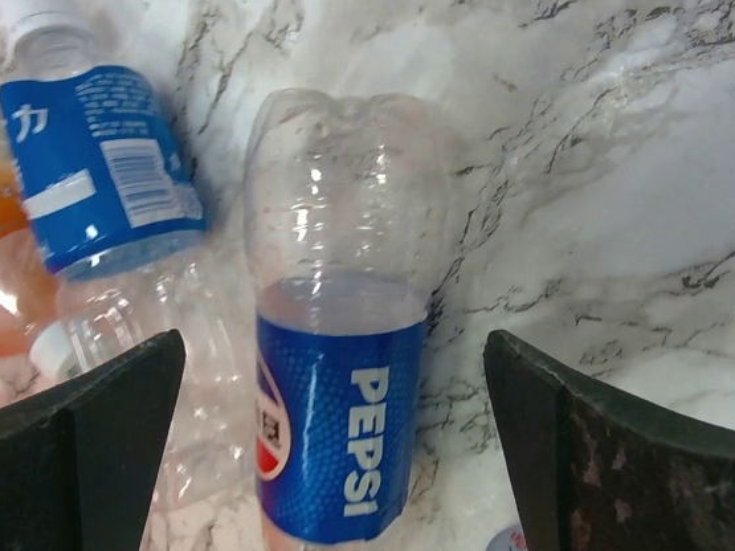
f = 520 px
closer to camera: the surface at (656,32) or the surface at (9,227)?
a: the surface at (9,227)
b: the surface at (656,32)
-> b
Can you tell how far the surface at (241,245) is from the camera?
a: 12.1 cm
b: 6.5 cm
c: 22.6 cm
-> c
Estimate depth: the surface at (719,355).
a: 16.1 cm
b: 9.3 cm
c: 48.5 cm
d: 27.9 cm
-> a
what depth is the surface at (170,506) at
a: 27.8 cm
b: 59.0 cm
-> a
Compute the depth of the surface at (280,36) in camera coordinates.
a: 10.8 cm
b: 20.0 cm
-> b
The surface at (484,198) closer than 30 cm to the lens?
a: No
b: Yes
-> b
